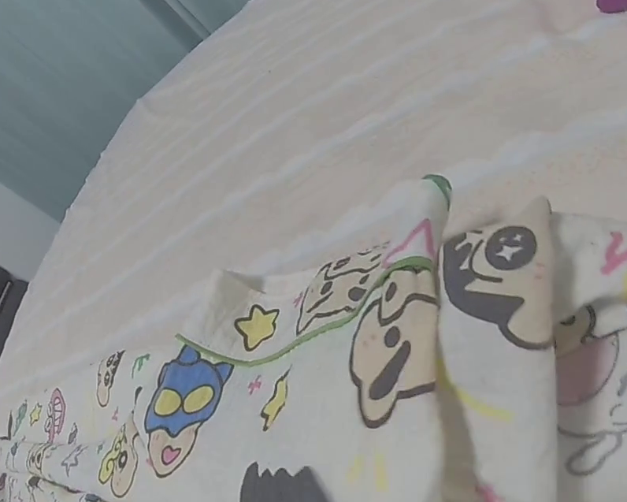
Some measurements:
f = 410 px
the surface at <539, 216> range from camera:
10 centimeters.
the surface at <336, 207> camera depth:
21 centimeters.
the surface at <539, 216>–the surface at <513, 56> distance:
14 centimeters.
depth at the surface at <87, 326>:
41 centimeters.
the surface at <223, 187> behind the surface at <330, 438> (depth):
21 centimeters.
nearer item, the surface at <266, 367> vs the surface at <513, 56>:
The surface at <266, 367>.
